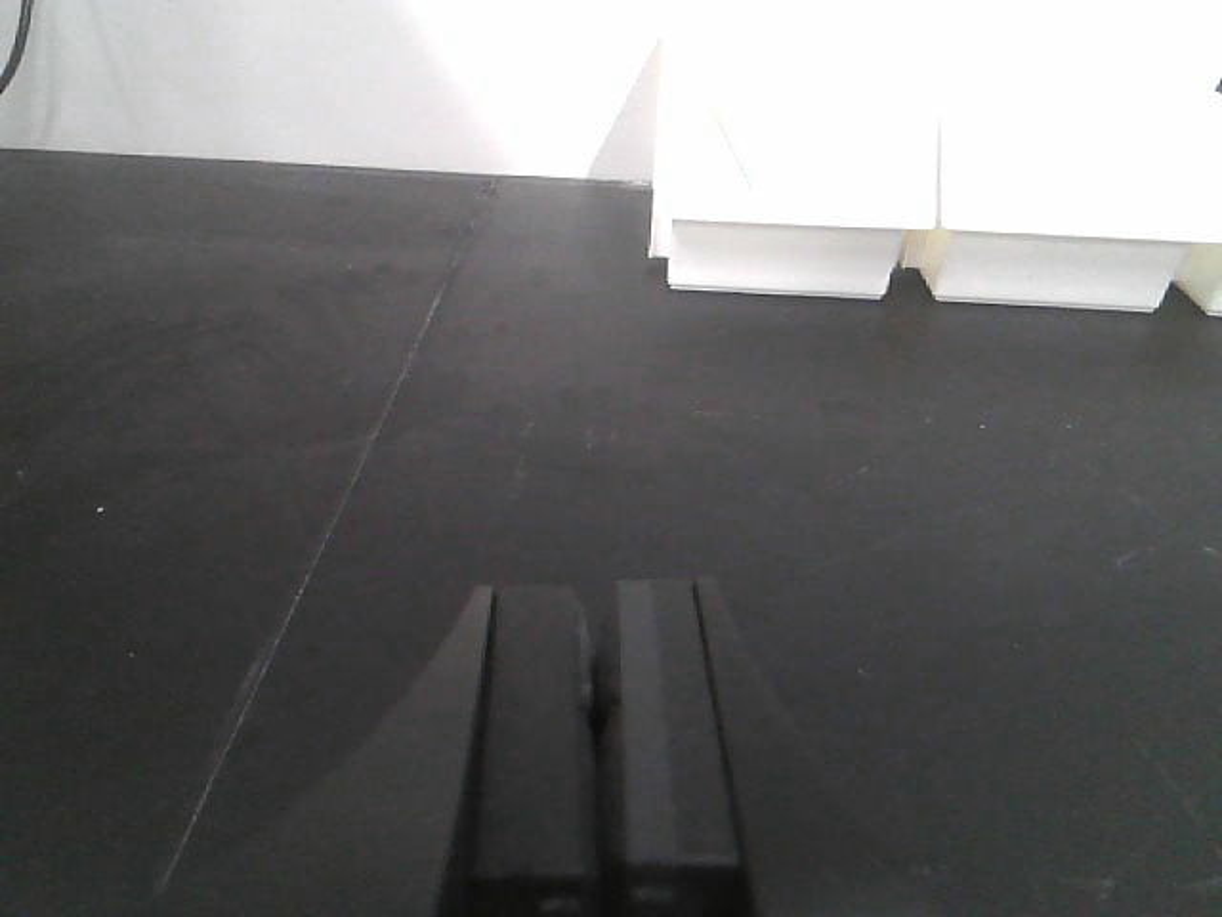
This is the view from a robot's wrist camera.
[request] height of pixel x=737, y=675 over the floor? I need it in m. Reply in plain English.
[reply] Measured up from the floor, pixel x=737, y=675 is at 0.165 m.
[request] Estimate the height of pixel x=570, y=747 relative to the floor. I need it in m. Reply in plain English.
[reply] Measured up from the floor, pixel x=570, y=747 is at 0.166 m.
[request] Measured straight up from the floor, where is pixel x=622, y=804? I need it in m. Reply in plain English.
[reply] Pixel x=622, y=804 is 0.169 m above the floor.
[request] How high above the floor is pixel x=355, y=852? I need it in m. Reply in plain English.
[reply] Pixel x=355, y=852 is 0.174 m above the floor.
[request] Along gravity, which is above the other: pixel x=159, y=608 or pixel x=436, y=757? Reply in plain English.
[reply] Of pixel x=159, y=608 and pixel x=436, y=757, pixel x=436, y=757 is higher.
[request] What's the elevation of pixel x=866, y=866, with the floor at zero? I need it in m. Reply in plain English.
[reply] Measured up from the floor, pixel x=866, y=866 is at 0.174 m.
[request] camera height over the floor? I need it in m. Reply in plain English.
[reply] The camera is 0.237 m above the floor.
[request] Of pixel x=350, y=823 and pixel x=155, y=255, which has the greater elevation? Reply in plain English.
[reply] The one that's higher is pixel x=350, y=823.
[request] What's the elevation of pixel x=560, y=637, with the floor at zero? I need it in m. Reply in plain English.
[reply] Pixel x=560, y=637 is 0.163 m above the floor.
